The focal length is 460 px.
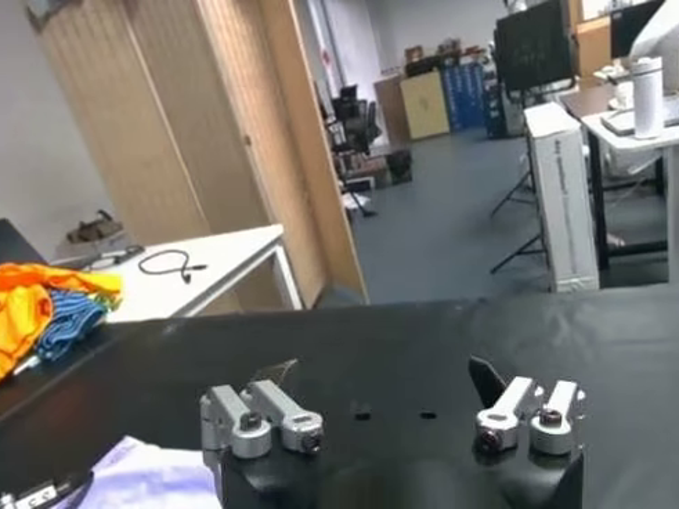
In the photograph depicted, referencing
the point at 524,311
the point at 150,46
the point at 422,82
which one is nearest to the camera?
the point at 524,311

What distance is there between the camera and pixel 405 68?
6925 millimetres

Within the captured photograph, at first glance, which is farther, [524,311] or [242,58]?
[242,58]

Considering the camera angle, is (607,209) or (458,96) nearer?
(607,209)

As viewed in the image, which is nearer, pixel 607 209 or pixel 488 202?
pixel 607 209

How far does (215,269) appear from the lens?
124.7cm

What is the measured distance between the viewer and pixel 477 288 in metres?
2.437

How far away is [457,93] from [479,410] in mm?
7080

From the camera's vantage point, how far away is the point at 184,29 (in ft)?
6.718

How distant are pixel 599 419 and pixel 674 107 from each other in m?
1.308

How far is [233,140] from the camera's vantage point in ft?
7.159

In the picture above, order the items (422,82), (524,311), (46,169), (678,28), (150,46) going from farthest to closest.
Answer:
(422,82) → (46,169) → (150,46) → (678,28) → (524,311)

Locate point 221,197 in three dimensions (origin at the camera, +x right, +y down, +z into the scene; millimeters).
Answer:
(-607, -296, 2405)

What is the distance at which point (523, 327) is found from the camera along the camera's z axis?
0.554 m

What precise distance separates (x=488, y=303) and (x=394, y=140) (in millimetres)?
6900

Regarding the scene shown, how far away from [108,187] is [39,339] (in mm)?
1937

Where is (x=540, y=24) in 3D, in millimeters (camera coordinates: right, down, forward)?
(861, -986, 1913)

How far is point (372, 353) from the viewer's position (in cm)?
59.7

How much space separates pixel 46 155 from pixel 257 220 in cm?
233.5

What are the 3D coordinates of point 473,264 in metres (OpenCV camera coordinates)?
(0.817, 0.064, 2.728)

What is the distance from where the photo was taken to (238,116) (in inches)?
83.48

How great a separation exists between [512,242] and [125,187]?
7.674ft

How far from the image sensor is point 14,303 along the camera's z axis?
3.067 ft
